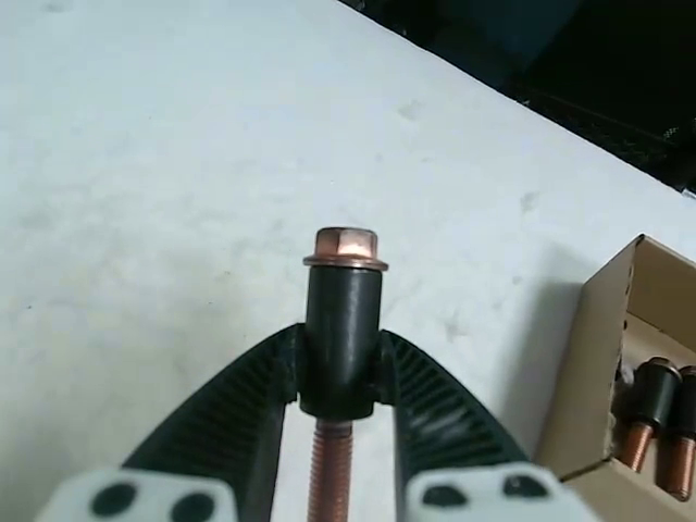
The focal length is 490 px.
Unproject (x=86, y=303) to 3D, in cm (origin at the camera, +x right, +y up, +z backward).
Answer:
(-11.3, -2.3, -21.9)

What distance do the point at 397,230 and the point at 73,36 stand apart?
25.8 centimetres

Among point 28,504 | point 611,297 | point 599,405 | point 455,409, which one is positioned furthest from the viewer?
point 611,297

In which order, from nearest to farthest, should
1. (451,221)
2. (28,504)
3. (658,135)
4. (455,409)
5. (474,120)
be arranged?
(455,409) < (28,504) < (451,221) < (474,120) < (658,135)

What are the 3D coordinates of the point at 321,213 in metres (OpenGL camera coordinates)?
(-0.013, 0.023, -0.289)

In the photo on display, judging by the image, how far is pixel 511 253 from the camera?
30.6cm

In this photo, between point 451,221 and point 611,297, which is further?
point 451,221

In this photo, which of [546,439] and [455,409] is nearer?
[455,409]

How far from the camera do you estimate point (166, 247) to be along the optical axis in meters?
0.25

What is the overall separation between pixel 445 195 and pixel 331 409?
234 mm

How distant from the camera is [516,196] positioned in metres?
0.34

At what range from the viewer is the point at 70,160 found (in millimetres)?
269

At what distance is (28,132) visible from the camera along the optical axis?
0.900 ft

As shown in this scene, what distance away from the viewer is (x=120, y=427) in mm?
191

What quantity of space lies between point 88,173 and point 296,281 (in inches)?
5.00

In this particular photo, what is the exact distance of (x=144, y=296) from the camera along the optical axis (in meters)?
0.23

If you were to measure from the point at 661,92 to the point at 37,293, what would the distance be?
0.54 meters

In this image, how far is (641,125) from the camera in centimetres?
51.3

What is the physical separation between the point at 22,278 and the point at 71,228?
3.4cm

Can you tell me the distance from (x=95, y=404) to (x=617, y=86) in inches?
20.02

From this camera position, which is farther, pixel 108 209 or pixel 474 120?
pixel 474 120

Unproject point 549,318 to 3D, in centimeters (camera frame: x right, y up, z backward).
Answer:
(11.7, -3.7, -28.0)

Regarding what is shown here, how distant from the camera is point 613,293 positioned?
0.25 m
